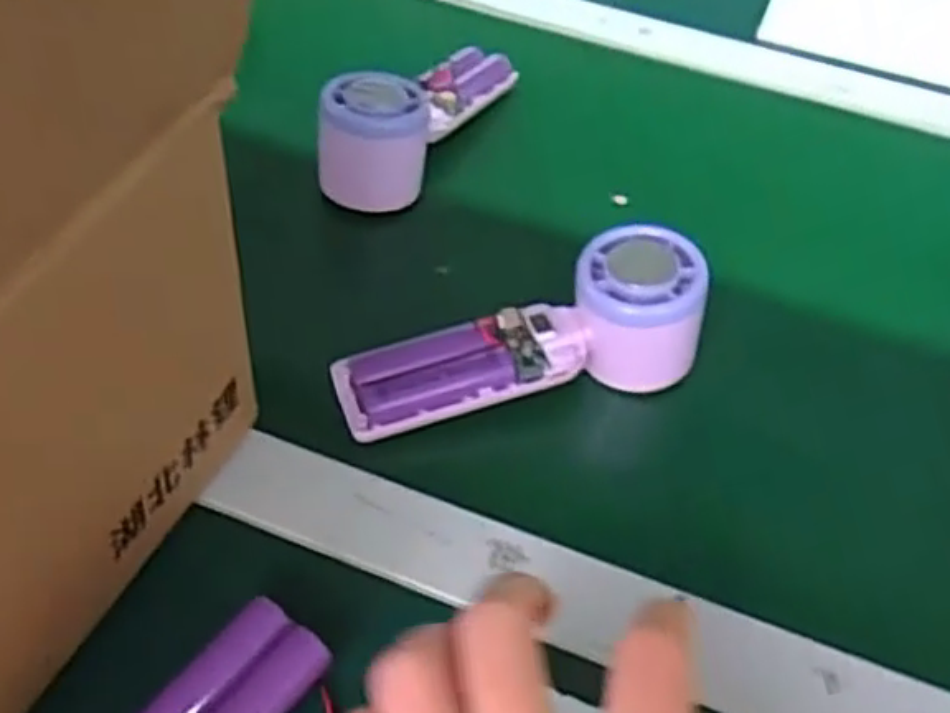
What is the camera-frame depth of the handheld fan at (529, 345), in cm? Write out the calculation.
Edges: (329, 372), (708, 295)
True size parallel to the image plane ≈ 16.9 cm
Size in the image = √((708 − 329)² + (372 − 295)²) = 387 px
Focal length ≈ 1000 px
Depth = focal length × true size ÷ size in the image = 1000 × 16.9 ÷ 387 = 43.7 cm
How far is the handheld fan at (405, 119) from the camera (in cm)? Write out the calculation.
Edges: (323, 86), (514, 86)
True size parallel to the image plane ≈ 10.8 cm
Size in the image = 514 − 323 = 191 px
Depth = focal length × true size ÷ size in the image = 1000 × 10.8 ÷ 191 = 56.5 cm
